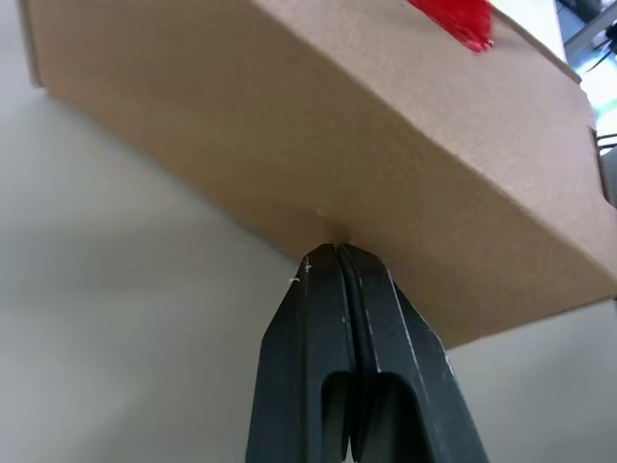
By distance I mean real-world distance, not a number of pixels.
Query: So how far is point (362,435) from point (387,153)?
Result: 49 mm
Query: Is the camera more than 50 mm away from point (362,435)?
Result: yep
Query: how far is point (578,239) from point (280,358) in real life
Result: 61 mm
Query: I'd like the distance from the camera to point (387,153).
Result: 70 mm
